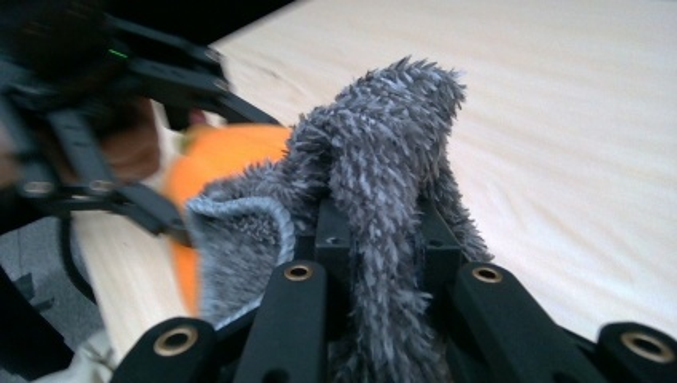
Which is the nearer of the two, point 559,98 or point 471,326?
point 471,326

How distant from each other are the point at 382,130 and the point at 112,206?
5.09 inches

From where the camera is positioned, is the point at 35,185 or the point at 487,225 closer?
the point at 35,185

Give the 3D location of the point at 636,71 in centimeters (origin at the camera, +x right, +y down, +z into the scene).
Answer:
(25.5, -10.3, 29.5)

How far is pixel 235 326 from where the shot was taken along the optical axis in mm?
69

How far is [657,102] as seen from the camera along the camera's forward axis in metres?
0.264

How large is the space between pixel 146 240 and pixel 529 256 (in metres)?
0.277

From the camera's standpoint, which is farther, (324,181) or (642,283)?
(642,283)

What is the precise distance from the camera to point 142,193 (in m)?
0.147

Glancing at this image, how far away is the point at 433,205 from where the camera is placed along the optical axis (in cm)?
8.8

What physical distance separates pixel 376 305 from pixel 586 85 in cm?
32.6

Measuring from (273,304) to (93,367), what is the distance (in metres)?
0.345

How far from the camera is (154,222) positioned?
14.2 cm

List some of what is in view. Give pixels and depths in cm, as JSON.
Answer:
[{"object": "grey fuzzy cloth", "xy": [384, 160], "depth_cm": 7.9}]

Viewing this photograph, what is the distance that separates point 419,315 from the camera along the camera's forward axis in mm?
71

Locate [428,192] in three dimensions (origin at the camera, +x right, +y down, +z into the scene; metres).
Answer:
(0.024, 0.000, 0.091)

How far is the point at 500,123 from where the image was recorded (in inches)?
11.21

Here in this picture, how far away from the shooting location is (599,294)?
0.587 ft
